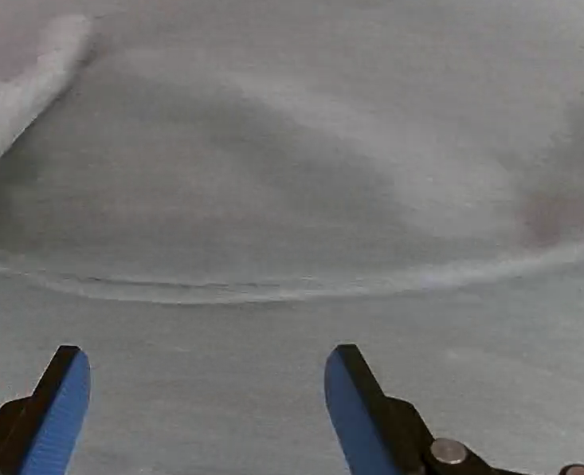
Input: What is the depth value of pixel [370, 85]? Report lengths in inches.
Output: Depth: 7.2in.
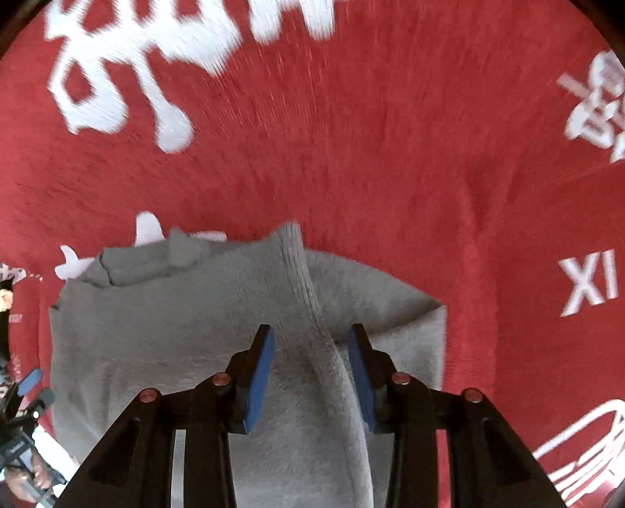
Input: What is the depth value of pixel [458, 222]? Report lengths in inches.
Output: Depth: 6.2in.
